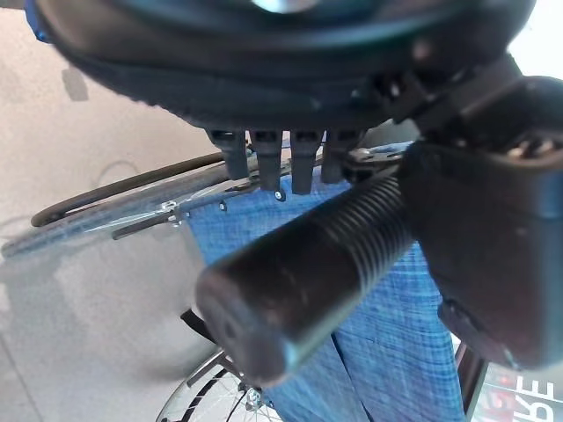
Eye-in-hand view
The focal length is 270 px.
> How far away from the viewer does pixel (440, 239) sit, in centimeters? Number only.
6.1
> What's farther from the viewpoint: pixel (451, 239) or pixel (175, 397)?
pixel (175, 397)
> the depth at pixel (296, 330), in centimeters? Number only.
5.1
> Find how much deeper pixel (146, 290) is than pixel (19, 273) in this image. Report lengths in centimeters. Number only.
17.9
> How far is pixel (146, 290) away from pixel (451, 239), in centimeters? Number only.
88.3
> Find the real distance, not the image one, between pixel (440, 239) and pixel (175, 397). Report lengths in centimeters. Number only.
95.5
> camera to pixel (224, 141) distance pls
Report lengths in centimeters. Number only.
10.2
